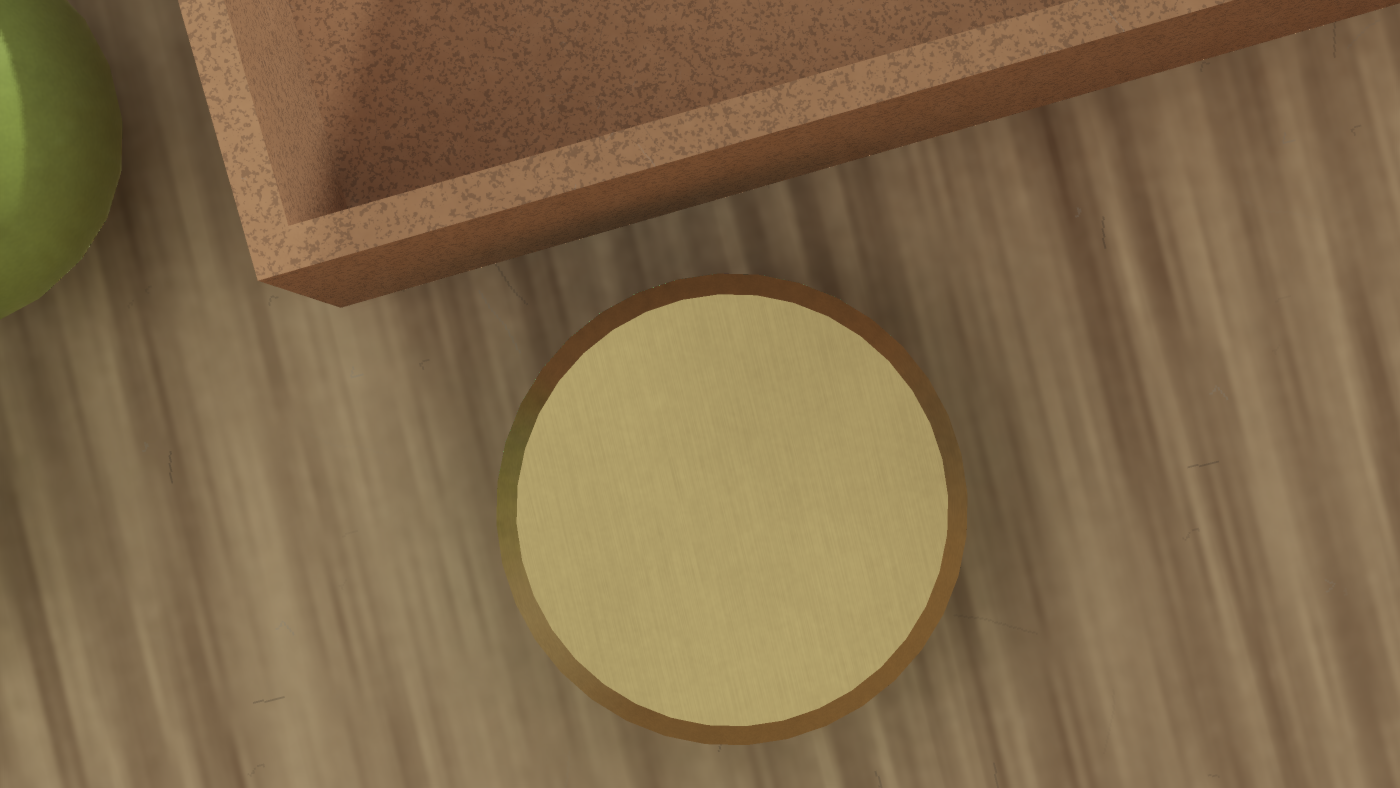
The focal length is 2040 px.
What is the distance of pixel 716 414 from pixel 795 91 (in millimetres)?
66

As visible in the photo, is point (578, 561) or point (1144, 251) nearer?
point (578, 561)

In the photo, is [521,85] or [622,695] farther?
[521,85]

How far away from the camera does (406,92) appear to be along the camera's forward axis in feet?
1.299

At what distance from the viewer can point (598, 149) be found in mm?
324

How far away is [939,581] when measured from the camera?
1.192 feet

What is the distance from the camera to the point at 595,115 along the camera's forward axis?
396 mm

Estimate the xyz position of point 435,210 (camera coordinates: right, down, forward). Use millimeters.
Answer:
(-42, -29, 324)

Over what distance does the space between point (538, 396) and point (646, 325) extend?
2.3 cm

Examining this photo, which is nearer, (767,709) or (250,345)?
(767,709)

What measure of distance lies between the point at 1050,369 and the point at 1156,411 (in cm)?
2.2

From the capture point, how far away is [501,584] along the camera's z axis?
1.305 feet

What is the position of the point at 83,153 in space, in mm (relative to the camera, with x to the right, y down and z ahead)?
(-107, -42, 354)

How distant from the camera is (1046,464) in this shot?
15.67 inches

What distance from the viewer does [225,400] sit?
0.398 meters

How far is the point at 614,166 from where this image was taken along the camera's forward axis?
324mm

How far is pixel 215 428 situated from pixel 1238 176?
0.676 ft
